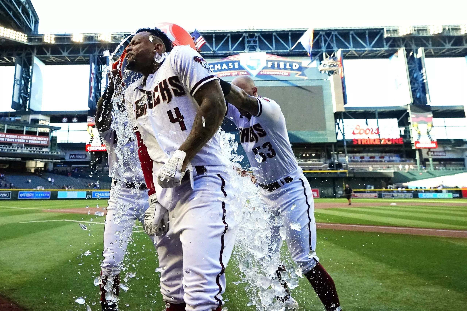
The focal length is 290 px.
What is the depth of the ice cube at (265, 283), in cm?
286.1
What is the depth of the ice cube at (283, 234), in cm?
252.0
